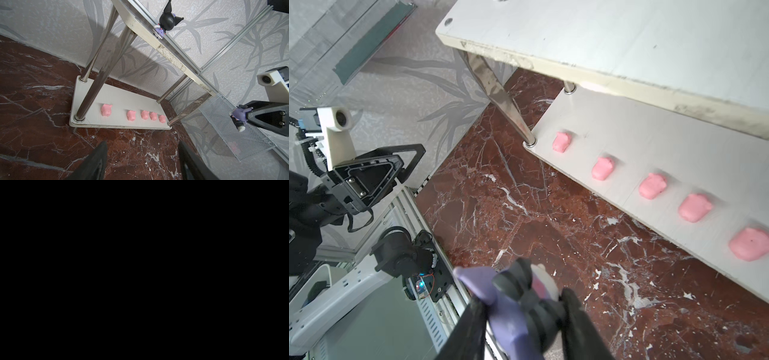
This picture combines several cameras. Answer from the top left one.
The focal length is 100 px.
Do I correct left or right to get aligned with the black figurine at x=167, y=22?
right
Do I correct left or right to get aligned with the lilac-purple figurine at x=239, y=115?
right
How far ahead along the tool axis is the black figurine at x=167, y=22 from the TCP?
7.8 in
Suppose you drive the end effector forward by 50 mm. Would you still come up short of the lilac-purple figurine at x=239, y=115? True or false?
true
